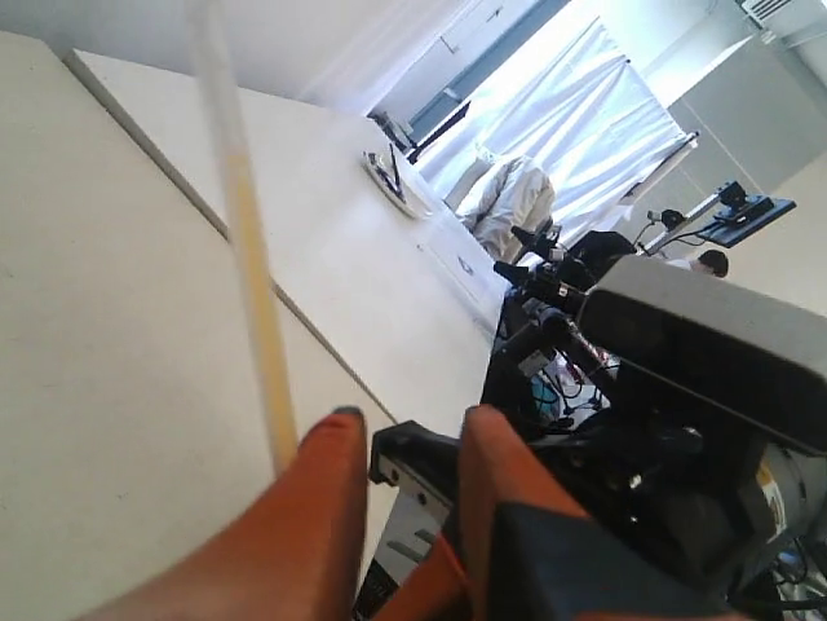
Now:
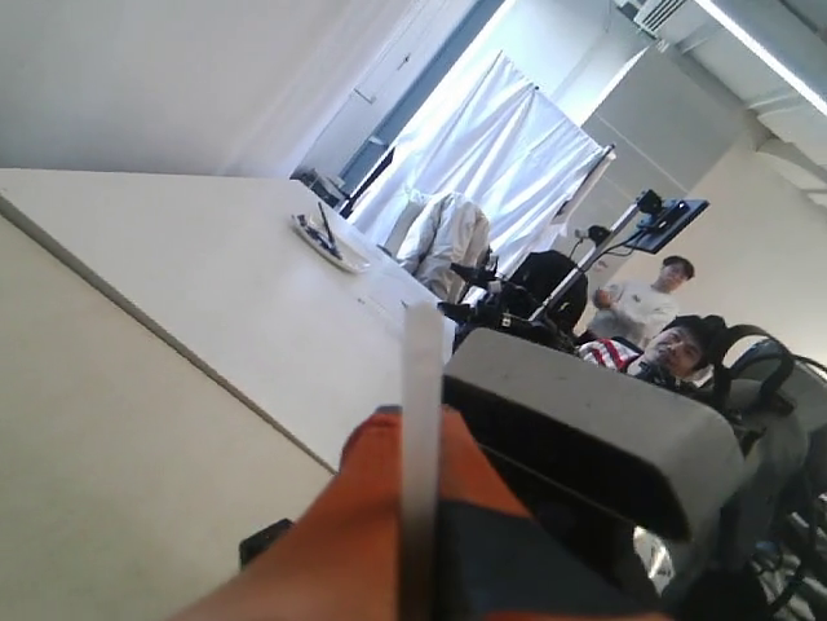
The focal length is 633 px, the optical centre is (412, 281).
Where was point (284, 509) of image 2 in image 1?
hidden
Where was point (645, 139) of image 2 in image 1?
[731, 132]
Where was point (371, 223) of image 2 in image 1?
[435, 174]
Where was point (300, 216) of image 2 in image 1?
[371, 154]
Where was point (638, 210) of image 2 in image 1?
[719, 200]
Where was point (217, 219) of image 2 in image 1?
[293, 141]
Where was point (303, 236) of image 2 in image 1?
[371, 174]
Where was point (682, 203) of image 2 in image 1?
[767, 201]
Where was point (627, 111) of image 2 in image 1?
[717, 101]
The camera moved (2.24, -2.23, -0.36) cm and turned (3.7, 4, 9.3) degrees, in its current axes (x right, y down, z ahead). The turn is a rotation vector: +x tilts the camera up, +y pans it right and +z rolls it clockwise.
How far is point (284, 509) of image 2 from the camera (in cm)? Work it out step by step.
Same point in image 1: hidden, so can't triangulate
Estimated depth ≈ 60.0 cm
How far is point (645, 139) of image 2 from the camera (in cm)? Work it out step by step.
Same point in image 1: (731, 132)
Lens distortion: small
Without the rotation = (731, 132) rotated by (-3.7, -4, -9.3) degrees = (650, 135)
Disparity in x = 650 - 645 = 5 px, too small to triangulate
Estimated depth ≈ 437.6 cm
